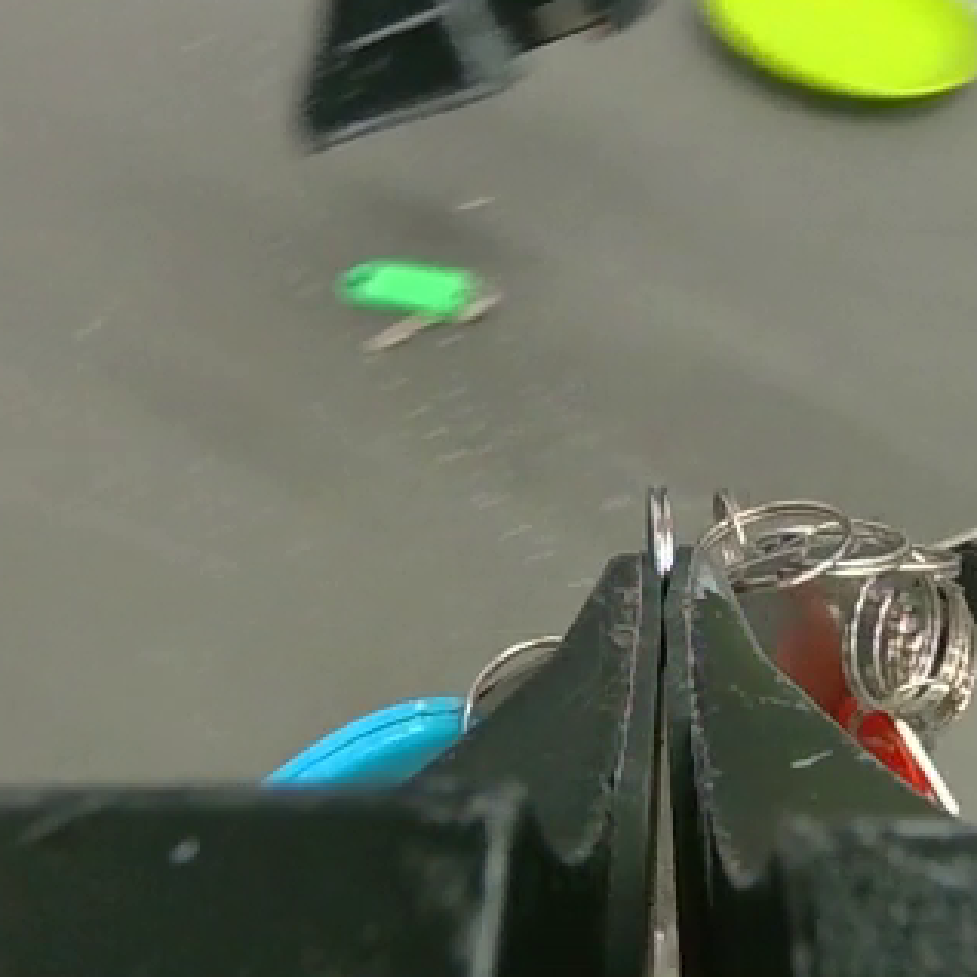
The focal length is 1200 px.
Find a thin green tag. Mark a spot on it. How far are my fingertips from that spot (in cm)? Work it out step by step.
Where the fingertips would meet: at (665, 583), depth ~ 14.9 cm
Thin green tag: at (391, 287), depth ~ 46.8 cm
Forward = object depth - fingertip depth = 46.8 - 14.9 = 31.9 cm
Right of the fingertips ~ -10.4 cm
Down from the fingertips ~ -7.4 cm
Straight-line distance = sqrt(forward**2 + right**2 + down**2) = sqrt(31.9**2 + (-10.4)**2 + (-7.4)**2) = 34.4 cm
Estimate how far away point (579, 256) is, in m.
0.497
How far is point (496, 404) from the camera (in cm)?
43.9
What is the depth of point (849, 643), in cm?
16.3
